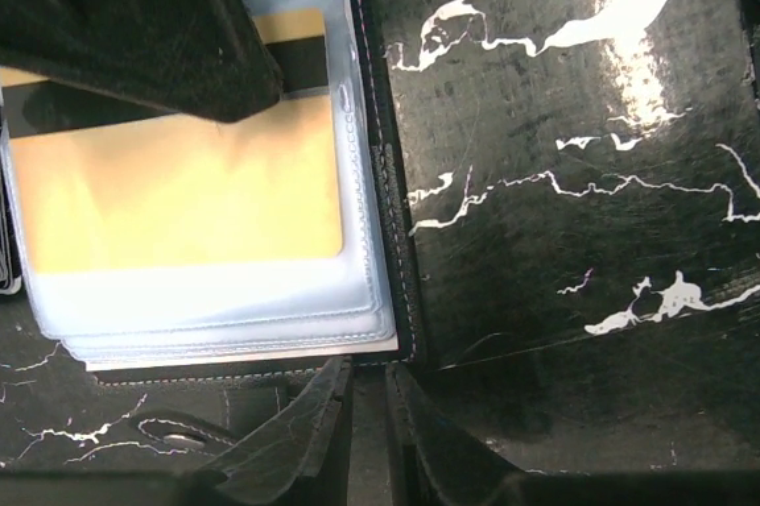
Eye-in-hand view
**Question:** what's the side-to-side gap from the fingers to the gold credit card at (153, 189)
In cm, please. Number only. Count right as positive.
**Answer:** -5.1

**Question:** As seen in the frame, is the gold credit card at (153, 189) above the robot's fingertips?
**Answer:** yes

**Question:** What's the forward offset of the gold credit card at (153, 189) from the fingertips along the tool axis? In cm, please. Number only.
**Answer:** 2.7

